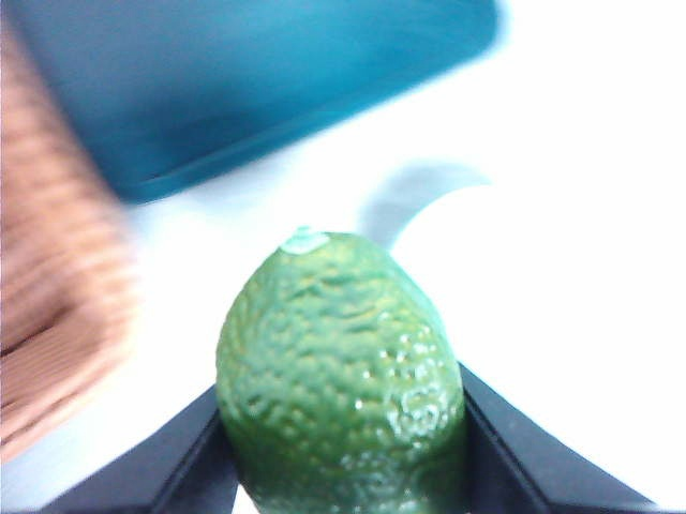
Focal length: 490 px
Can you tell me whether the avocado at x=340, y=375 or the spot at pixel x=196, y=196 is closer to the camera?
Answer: The avocado at x=340, y=375
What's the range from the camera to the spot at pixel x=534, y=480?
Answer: 72 millimetres
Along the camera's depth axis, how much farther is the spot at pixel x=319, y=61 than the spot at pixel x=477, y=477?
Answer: 194 millimetres
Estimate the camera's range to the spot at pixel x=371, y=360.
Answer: 78 millimetres
